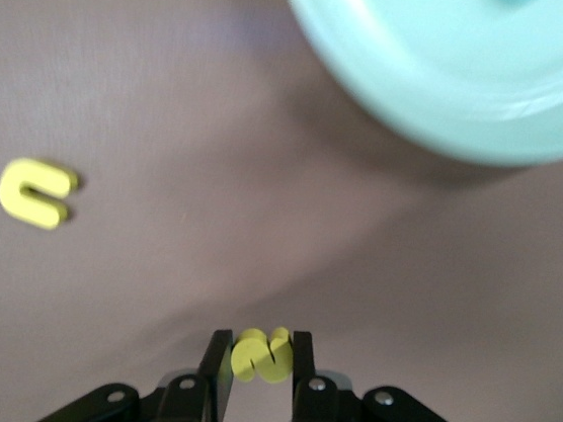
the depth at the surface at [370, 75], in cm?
14.3
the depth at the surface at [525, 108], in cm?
16.1
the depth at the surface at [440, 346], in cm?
19.4
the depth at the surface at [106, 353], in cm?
18.0
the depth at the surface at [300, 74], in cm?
15.9
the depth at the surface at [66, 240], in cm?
16.7
